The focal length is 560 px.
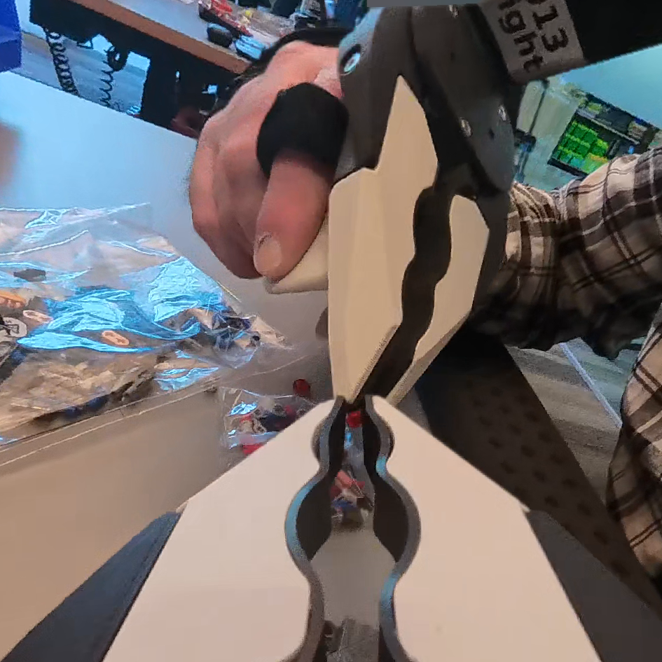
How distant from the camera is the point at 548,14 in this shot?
0.714ft

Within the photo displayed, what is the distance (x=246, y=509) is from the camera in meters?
0.092

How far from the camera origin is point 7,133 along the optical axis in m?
0.517

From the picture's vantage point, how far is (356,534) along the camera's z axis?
0.255 meters

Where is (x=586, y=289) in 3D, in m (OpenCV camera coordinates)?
(0.197, -0.023, 0.442)

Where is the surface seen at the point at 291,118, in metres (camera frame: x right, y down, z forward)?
(-0.011, -0.057, 0.187)

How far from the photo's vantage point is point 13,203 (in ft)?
1.377

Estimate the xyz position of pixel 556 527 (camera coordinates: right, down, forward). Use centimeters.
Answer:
(3.7, 3.3, 8.6)

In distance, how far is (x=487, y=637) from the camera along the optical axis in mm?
65

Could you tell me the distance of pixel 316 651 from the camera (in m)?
0.065

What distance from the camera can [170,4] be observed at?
190.8 centimetres

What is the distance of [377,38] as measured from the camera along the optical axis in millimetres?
185
